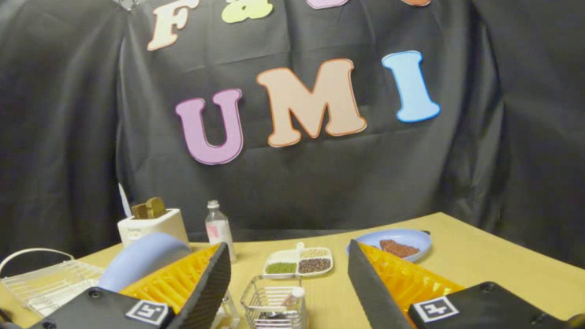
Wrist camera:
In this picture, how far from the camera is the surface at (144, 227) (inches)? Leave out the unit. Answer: 20.4
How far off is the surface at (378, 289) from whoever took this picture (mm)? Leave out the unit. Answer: 96
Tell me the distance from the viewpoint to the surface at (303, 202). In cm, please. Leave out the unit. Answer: 97.0
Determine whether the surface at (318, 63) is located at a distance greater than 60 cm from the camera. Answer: Yes.
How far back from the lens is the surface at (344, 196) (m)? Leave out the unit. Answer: 0.942
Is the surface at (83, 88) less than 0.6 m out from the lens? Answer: No.
